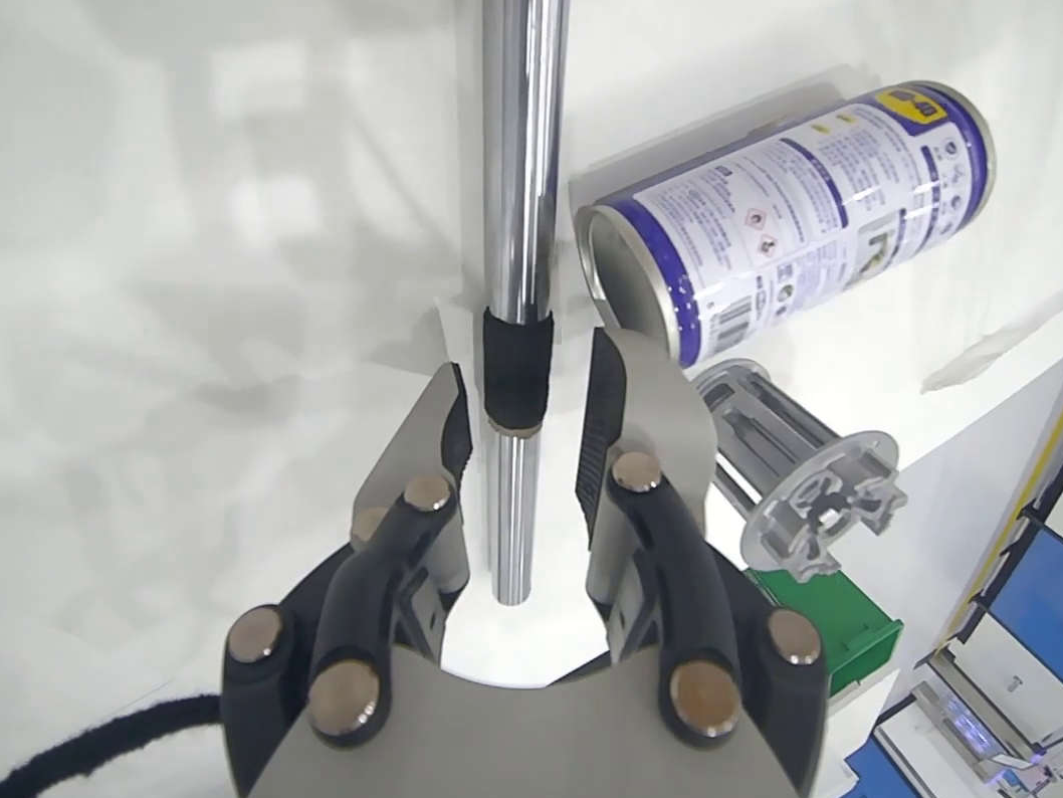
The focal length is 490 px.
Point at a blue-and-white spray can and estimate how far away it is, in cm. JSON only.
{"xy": [793, 199], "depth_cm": 10.7}
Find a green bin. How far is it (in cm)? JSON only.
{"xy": [839, 624], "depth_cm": 118.7}
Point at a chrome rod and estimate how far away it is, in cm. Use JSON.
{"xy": [521, 65], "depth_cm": 9.7}
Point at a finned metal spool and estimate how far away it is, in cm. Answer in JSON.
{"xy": [804, 467], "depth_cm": 13.6}
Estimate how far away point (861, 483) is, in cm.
13.7
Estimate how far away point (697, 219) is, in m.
0.105
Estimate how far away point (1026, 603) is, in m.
2.883
